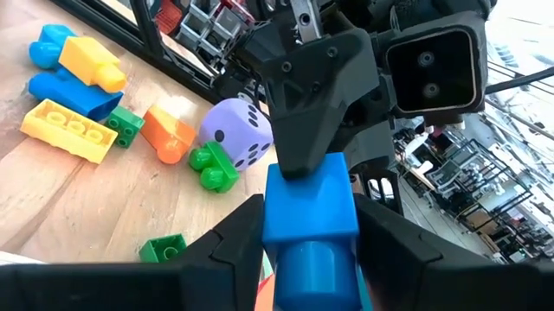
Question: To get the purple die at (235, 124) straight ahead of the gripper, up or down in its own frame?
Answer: down

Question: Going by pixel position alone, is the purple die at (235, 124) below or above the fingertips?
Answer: Above.

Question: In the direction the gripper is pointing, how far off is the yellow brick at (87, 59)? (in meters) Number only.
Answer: 0.188

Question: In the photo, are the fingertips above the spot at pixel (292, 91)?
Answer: No.

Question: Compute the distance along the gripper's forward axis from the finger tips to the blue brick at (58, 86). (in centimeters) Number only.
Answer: 16.3

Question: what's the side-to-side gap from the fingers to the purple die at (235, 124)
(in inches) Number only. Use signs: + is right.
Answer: -2.6

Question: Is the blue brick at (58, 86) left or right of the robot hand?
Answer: left

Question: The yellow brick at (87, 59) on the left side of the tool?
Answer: Yes.

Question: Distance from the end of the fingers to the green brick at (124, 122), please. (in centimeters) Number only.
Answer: 25.1

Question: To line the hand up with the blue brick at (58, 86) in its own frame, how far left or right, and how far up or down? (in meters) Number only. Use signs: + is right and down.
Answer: (-0.212, -0.027)

